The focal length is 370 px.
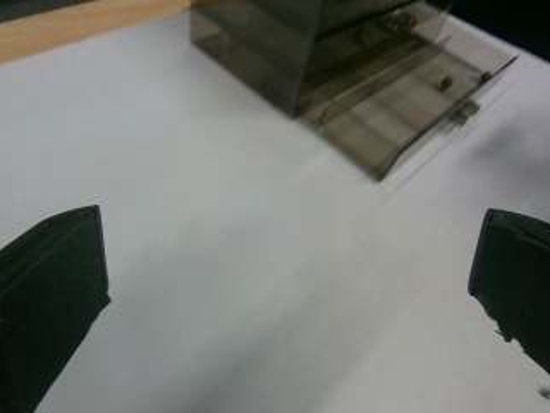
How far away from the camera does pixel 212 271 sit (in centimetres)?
20.7

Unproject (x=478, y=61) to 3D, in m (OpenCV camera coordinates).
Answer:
(0.217, -0.155, 0.410)

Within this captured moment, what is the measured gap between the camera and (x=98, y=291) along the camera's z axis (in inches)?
3.29

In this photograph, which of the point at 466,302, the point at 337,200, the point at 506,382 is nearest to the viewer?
the point at 506,382

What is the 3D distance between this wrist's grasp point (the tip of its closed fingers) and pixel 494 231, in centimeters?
5.4

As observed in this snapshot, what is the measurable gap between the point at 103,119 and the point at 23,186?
7.4 centimetres

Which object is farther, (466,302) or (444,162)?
(444,162)

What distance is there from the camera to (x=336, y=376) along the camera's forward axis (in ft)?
0.608

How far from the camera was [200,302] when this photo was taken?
7.66 inches

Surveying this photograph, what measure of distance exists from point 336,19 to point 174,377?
23.8cm

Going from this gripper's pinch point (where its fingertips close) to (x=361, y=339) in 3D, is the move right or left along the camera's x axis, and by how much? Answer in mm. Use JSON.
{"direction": "right", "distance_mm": 43}

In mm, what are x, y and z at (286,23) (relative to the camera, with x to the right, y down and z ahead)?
(7, -126, 257)

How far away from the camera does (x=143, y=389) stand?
0.540ft

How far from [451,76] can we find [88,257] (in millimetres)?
380

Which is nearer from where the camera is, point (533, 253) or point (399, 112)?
point (533, 253)

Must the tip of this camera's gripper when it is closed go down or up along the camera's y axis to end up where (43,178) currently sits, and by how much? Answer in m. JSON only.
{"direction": "up", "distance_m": 0.025}

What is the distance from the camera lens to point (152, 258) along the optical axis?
204 millimetres

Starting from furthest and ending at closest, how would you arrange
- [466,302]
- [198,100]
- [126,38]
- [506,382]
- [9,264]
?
[126,38]
[198,100]
[466,302]
[506,382]
[9,264]

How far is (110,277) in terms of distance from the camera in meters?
0.193

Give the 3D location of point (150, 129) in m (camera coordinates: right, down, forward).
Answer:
(-0.090, -0.055, 0.264)

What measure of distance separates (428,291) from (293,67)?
0.577 feet

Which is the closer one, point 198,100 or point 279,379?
point 279,379

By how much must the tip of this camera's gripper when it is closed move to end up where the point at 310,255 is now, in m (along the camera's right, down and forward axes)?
(0.018, 0.022, 0.111)

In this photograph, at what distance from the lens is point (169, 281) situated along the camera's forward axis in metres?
0.198

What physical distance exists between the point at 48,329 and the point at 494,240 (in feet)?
0.305

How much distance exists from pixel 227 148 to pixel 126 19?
20.4 cm

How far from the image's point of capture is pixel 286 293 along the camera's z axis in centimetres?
20.7
